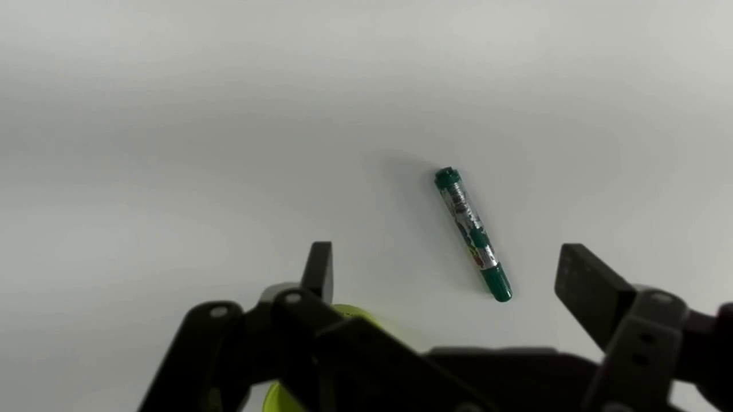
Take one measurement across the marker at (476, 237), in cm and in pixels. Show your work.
Physical span ≈ 12.3 cm
Edges: (442, 168), (508, 300)
Apparent span = √((508 − 442)² + (300 − 168)²) = 148 px
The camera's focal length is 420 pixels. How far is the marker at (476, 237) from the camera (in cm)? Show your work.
Distance from the camera = focal length × physical span / apparent span = 420 × 12.3 / 148 = 34.9 cm
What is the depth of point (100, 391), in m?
0.387
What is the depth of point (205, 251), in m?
0.356
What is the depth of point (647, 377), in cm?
7.9
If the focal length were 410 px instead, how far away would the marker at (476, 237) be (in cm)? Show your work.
Distance from the camera = focal length × physical span / apparent span = 410 × 12.3 / 148 = 34.1 cm
